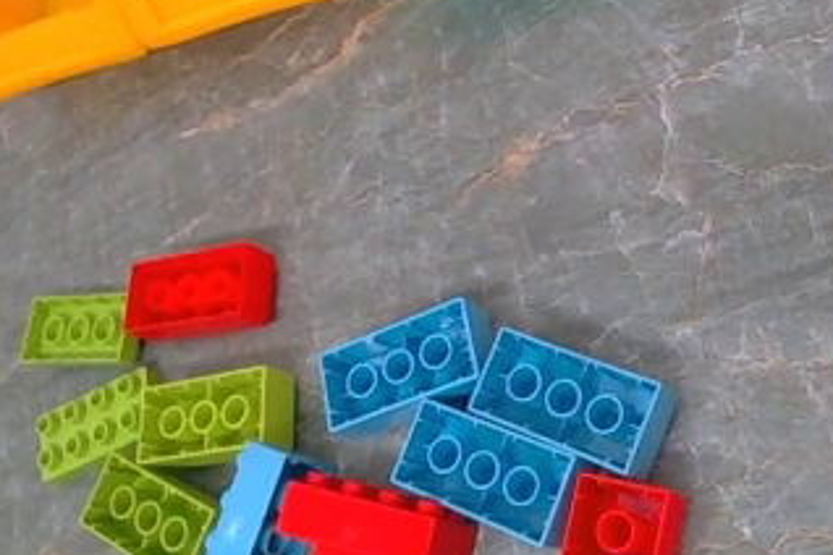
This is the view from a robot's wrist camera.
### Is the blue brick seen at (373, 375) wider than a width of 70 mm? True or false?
false

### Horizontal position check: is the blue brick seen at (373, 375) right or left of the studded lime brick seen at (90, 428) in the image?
right

